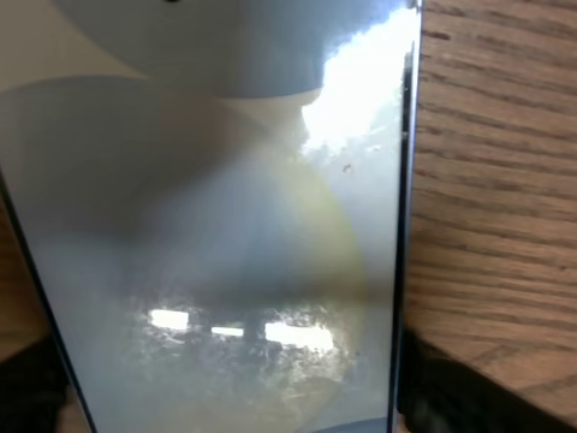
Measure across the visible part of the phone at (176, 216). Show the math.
Actual span ≈ 7.5 cm
Edges: (9, 216), (408, 216)
Span in the image = 408 − 9 = 399 px
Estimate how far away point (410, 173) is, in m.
0.07
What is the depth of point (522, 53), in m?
0.07
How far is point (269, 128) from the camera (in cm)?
6.6
